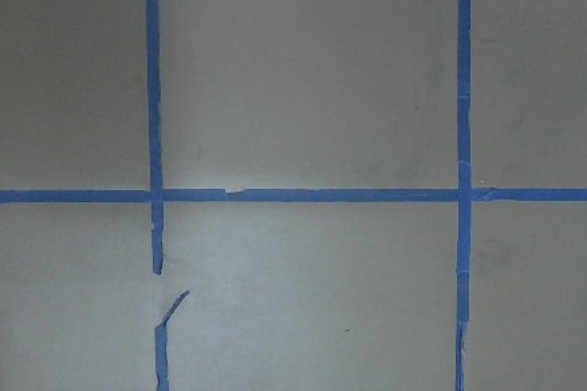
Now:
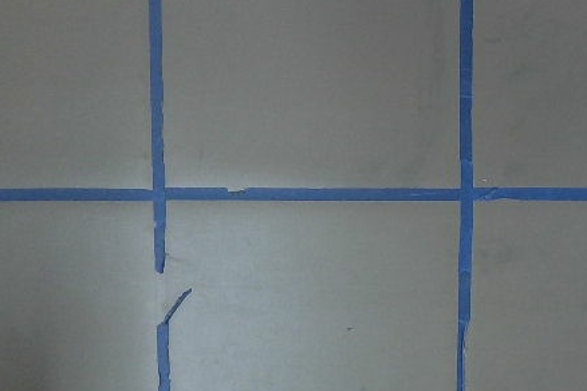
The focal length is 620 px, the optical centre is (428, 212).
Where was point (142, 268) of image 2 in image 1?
[140, 270]
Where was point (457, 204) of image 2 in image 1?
[455, 204]
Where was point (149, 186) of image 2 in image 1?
[146, 188]
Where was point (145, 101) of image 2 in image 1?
[142, 102]
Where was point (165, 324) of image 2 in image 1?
[163, 326]
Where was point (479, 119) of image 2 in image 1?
[477, 120]
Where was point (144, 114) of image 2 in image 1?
[141, 115]
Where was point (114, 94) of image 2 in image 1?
[111, 95]
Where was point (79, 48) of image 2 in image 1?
[76, 50]
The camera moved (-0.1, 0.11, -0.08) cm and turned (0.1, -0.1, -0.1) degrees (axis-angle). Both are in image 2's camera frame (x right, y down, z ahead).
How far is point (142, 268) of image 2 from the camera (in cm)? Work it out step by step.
Match in image 1: (140, 270)
Lens distortion: small
Corrected for the turn = (140, 270) rotated by (-0.1, 0.1, 0.1) degrees = (141, 271)
Parallax in y = 271 - 268 = 3 px, too small to triangulate
Depth by eye: about 50.5 cm
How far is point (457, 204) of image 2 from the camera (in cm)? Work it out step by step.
Match in image 1: (455, 204)
Lens distortion: small
Corrected for the turn = (455, 204) rotated by (-0.1, 0.1, 0.1) degrees = (456, 205)
Parallax in x = 456 - 457 = -1 px, too small to triangulate
Depth by eye: about 49.8 cm
